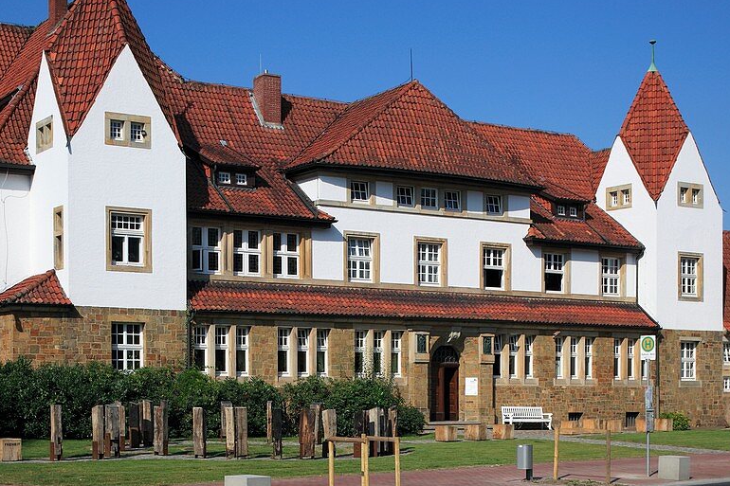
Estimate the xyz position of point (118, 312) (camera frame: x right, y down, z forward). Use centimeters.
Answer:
(-752, 212, 3983)

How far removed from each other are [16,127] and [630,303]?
2612 cm

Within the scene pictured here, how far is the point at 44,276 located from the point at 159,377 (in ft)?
16.2

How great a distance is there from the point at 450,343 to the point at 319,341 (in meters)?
5.54

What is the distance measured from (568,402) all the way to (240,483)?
3155cm

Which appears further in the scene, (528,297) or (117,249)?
(528,297)

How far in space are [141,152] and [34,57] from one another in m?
9.24

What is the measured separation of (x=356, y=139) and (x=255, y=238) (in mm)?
5450

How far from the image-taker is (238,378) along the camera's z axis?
141 ft

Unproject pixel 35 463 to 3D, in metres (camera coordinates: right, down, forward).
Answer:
(-7.36, 4.94, 29.07)

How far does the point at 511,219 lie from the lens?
168 ft

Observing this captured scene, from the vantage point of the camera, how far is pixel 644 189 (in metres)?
54.8

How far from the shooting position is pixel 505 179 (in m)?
49.9

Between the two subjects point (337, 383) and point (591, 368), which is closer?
point (337, 383)

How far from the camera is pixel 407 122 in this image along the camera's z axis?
161 feet

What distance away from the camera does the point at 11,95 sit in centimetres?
4446

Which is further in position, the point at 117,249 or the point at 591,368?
the point at 591,368

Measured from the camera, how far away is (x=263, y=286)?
44.3 metres

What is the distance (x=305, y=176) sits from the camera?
4702 centimetres

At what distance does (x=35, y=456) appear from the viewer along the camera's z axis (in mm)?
31146

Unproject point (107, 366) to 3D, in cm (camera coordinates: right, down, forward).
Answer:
(-761, 365, 3853)
